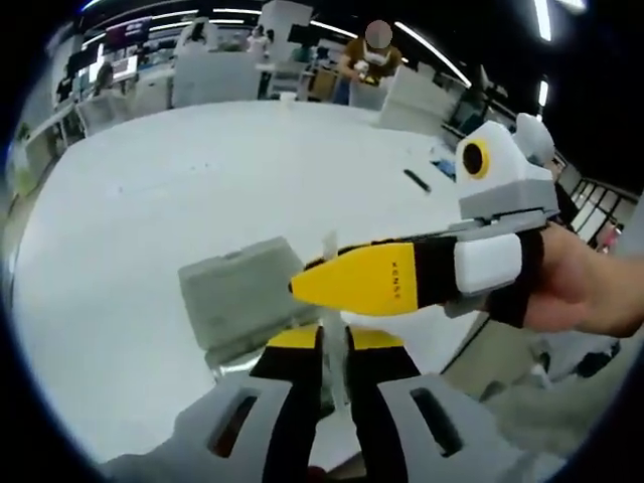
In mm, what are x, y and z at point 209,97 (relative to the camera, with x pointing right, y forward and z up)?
(-670, 862, 756)

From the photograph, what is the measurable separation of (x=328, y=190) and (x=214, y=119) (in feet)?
1.801

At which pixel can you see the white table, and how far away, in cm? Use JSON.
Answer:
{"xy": [151, 200], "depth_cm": 31.3}

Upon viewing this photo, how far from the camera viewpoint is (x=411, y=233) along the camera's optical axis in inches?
17.94

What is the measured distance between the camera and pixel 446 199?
64.3cm

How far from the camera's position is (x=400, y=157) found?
0.776 m

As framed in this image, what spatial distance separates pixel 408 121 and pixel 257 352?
51.96 inches

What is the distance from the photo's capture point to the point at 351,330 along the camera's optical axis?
0.318 ft

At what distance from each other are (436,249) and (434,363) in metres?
0.303

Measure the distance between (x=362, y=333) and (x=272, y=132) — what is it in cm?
68.4

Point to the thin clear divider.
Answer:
[334, 336]

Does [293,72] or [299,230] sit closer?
[299,230]

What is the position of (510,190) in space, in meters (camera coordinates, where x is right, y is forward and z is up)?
(0.107, 0.092, 0.026)

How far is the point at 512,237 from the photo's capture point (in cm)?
6.3

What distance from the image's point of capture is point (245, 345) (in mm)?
204

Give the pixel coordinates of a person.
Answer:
(362,60)

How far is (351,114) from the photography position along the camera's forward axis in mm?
1053

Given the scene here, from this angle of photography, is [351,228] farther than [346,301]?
Yes

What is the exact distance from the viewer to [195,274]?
0.241 m

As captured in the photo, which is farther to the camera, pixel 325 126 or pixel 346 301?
pixel 325 126
